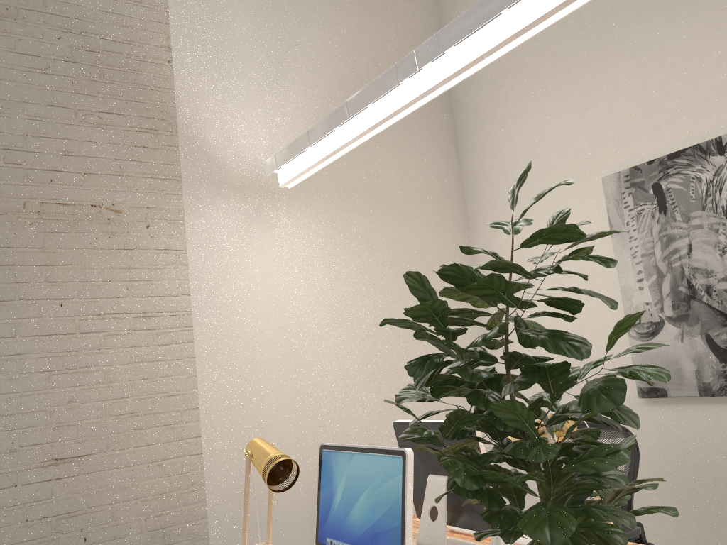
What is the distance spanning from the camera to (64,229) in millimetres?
2835

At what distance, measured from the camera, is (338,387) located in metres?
3.50

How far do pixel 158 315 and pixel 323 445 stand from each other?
129 centimetres

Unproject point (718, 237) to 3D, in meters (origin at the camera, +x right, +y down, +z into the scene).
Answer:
(1.64, -0.21, 2.91)

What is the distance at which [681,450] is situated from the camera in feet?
10.2

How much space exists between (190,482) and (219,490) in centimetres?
15

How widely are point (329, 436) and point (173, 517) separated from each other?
2.94 ft

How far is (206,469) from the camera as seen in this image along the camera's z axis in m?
3.01

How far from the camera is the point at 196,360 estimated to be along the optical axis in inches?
121

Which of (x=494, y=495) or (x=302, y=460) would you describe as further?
(x=302, y=460)

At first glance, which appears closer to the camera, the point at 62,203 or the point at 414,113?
the point at 62,203

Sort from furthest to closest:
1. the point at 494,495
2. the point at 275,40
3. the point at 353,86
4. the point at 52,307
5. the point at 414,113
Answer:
the point at 414,113 → the point at 353,86 → the point at 275,40 → the point at 52,307 → the point at 494,495

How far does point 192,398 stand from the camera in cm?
303

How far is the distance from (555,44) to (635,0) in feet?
1.67

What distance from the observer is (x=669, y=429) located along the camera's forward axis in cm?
316

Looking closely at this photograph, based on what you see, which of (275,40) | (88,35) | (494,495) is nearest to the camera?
(494,495)

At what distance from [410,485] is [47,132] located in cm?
230

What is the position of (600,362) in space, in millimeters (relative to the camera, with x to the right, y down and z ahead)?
(410, 139, 1090)

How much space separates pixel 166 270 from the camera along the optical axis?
3068 mm

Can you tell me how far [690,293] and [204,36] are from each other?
2820 millimetres

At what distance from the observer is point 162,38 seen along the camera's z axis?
3.27m

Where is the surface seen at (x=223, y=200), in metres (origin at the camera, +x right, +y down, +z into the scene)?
(-0.73, -0.43, 3.30)
